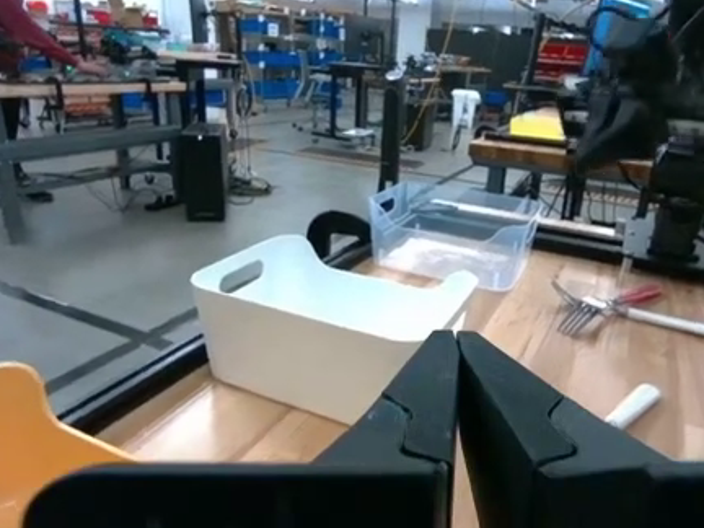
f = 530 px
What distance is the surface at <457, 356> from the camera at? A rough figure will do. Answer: 9 centimeters.
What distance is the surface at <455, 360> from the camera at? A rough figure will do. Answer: 9 centimeters.
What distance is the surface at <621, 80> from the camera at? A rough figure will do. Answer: 48 centimeters.
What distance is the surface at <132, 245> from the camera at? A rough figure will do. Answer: 318 centimeters.
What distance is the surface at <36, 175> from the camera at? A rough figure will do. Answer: 375 centimeters.
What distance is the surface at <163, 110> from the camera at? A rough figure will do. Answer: 412 centimeters.
